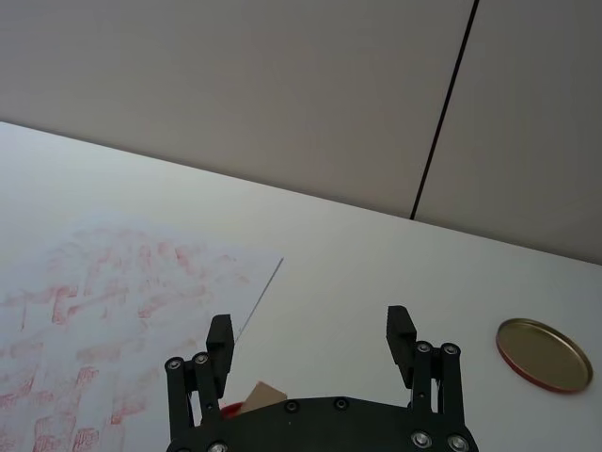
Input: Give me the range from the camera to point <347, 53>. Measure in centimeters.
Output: 37.6 centimeters.
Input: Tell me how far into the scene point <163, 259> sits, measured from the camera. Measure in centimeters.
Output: Around 34.0 centimeters.
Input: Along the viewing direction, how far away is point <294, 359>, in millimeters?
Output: Looks like 266 millimeters.
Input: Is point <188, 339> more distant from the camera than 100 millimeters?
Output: yep
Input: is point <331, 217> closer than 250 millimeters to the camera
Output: nope
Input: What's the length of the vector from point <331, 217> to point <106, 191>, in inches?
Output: They're about 10.3 inches apart.
